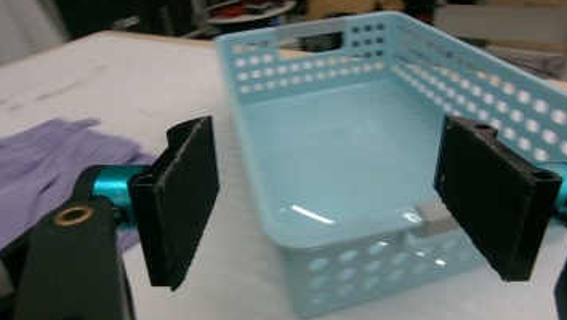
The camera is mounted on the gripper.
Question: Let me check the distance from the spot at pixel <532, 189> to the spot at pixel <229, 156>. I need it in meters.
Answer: 0.283 meters.

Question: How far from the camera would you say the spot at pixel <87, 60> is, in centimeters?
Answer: 59.0 centimeters.

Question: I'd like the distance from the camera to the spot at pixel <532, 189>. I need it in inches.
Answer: 2.7 inches.

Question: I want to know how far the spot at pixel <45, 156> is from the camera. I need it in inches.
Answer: 12.5 inches.

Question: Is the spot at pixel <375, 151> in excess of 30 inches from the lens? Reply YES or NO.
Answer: NO.

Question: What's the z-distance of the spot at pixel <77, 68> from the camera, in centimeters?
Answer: 56.5 centimeters.

